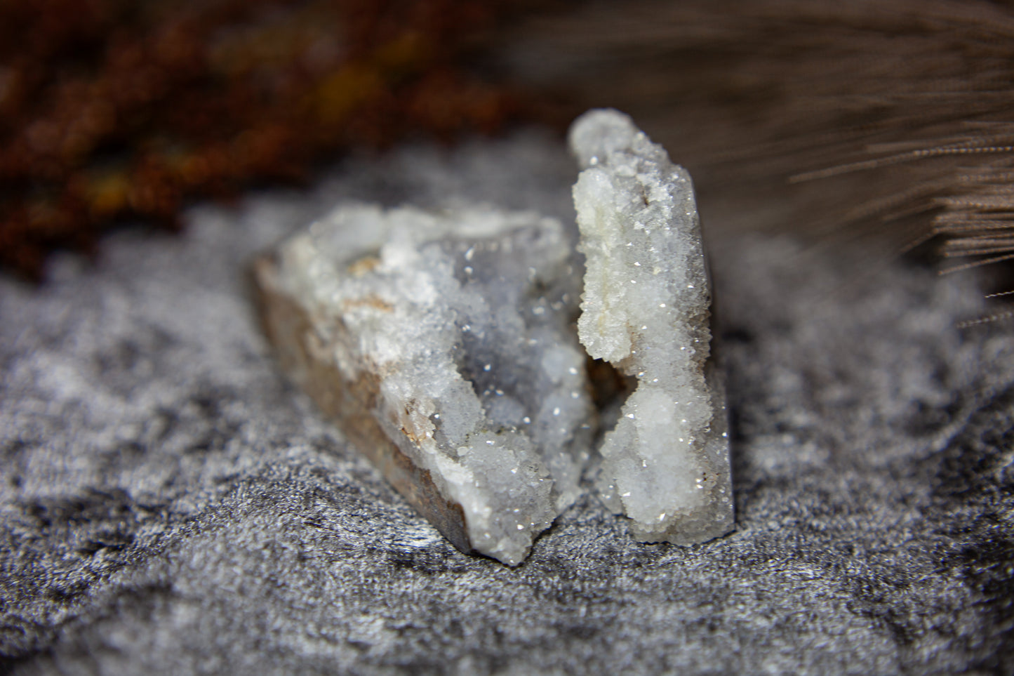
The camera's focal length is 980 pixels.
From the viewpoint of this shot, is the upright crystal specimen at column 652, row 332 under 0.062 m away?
no

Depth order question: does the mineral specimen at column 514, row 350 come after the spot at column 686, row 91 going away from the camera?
no

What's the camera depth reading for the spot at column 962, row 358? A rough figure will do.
0.12 m

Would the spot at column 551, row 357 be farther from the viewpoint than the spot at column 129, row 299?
no

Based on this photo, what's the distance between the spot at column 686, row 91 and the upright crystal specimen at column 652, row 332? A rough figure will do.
0.07 m

